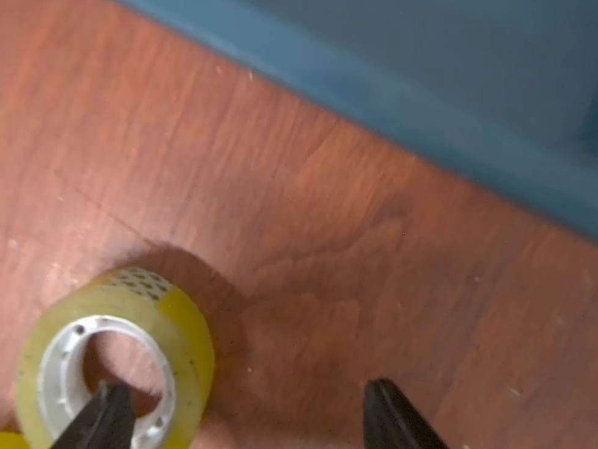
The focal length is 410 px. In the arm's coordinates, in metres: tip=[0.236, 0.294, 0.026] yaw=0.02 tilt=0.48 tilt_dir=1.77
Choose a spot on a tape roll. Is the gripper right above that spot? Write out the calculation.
Tape roll: at (190, 351)
Spot straight below the gripper: (264, 374)
Offset right in the picture ≈ -0.017 m
Offset up in the picture ≈ 0.011 m
Picture right, in the arm's axes = (cos(yaw), sin(yaw)) = (cos(0.02), sin(0.02)) = (1.000, 0.020)
Picture up, in the arm's axes = (-sin(yaw), cos(yaw)) = (-0.020, 1.000)
Move = offset right × picture right + offset up × picture up = -0.017 × (1.000, 0.020) + 0.011 × (-0.020, 1.000) = (-0.017, 0.011) m
Target = tip + move = (0.236, 0.294) + (-0.017, 0.011) = (0.219, 0.305) m
Distance to move = √((-0.017)² + 0.011²) = 0.02025 m
Lined up (within 0.02 m)? 0.02025 ≥ 0.02, so no
